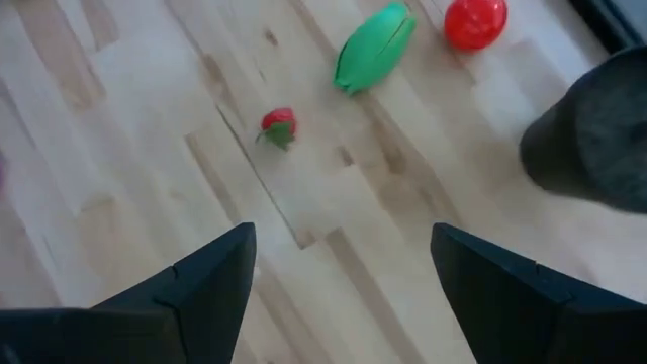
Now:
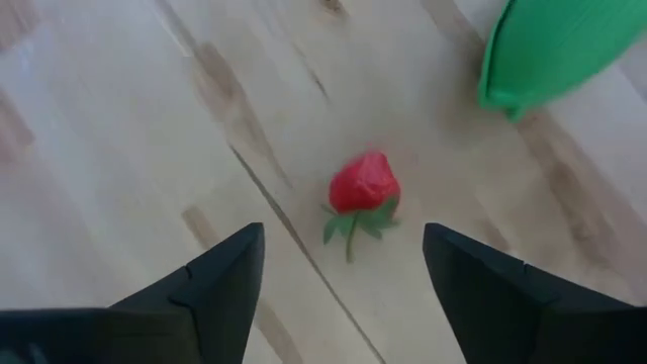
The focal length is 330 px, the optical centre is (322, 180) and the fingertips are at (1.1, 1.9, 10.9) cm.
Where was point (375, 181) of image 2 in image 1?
[282, 114]
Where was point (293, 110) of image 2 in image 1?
[249, 88]
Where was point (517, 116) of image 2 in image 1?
[348, 91]
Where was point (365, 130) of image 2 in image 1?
[283, 99]
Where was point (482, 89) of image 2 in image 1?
[334, 79]
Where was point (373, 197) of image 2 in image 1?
[279, 120]
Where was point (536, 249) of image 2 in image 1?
[365, 163]
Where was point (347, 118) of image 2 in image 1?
[274, 93]
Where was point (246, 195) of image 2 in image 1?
[220, 130]
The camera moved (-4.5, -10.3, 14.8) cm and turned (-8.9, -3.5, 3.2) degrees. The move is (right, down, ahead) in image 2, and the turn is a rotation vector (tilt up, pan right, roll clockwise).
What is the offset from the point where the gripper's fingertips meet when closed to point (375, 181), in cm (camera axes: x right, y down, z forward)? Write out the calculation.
Match in image 1: (282, 114)
Lens distortion: small
With the camera's turn undone = (282, 114) rotated by (8.9, 3.5, -3.2) degrees = (296, 61)
Parallax in y = 61 - 181 = -120 px
Pixels from centre = 61 - 180 = -119 px
Depth = (focal length · move down - pixels from centre · move ahead) / parallax = (330 · (-10.3) - (-119) · 14.8) / (-120) = (-3399 - (-1761.2)) / (-120) = -1637.8 / (-120) = 13.6 cm
Right of the camera = (x - centre x) · depth / focal length = (375 - 322) · 13.6 / 330 = 2.2 cm
Down from the camera = (y - centre y) · depth / focal length = (181 - 180) · 13.6 / 330 = 0.0 cm
Offset = (right, down, depth) - fingertips = (2.2, 0.0, 13.6) - (1.1, 1.9, 10.9) = (1.1, -1.9, 2.7) cm
Between the fingers? no
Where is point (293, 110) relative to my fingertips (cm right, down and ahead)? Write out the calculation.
Match in image 1: (249, 88)
Lens distortion: small
With the camera's turn undone = (249, 88) rotated by (8.9, 3.5, -3.2) degrees = (260, 35)
Parallax in y = 35 - 110 = -75 px
Pixels from centre = 35 - 180 = -145 px
Depth = (focal length · move down - pixels from centre · move ahead) / parallax = (330 · (-10.3) - (-145) · 14.8) / (-75) = (-3399 - (-2146)) / (-75) = -1253 / (-75) = 16.7 cm
Right of the camera = (x - centre x) · depth / focal length = (293 - 322) · 16.7 / 330 = -1.5 cm
Down from the camera = (y - centre y) · depth / focal length = (110 - 180) · 16.7 / 330 = -3.5 cm
Offset = (right, down, depth) - fingertips = (-1.5, -3.5, 16.7) - (1.1, 1.9, 10.9) = (-2.6, -5.4, 5.8) cm
Between the fingers? no
